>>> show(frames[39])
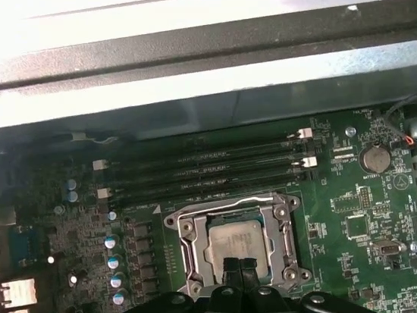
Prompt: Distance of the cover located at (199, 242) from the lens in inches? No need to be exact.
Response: Approx. 9 inches.

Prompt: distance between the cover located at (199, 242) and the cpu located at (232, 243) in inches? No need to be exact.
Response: Approx. 1 inch.

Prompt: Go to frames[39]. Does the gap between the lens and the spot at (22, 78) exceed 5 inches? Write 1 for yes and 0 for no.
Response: 0

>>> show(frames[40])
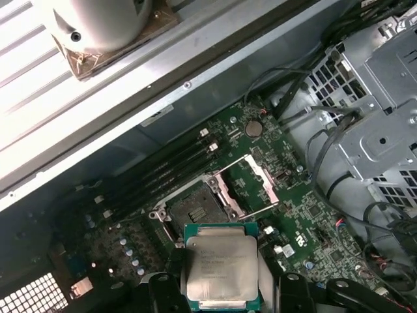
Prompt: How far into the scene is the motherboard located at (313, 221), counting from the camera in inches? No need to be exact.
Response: Approx. 12 inches.

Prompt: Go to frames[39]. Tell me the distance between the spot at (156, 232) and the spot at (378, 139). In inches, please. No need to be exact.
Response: Approx. 7 inches.

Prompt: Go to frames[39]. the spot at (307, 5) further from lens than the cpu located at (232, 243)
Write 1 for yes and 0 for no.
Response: 0

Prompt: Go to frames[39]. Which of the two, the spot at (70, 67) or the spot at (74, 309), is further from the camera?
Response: The spot at (74, 309).

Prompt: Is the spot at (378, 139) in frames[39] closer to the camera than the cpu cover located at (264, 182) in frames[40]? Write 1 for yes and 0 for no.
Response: 1

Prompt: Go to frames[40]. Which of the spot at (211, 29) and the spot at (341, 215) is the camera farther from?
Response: The spot at (211, 29).

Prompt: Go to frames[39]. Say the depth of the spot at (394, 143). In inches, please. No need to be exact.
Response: Approx. 9 inches.

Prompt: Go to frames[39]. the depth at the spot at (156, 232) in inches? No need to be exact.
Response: Approx. 9 inches.

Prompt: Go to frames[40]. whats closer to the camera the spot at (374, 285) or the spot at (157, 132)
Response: The spot at (157, 132).

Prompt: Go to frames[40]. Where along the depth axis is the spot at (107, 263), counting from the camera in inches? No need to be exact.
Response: Approx. 12 inches.

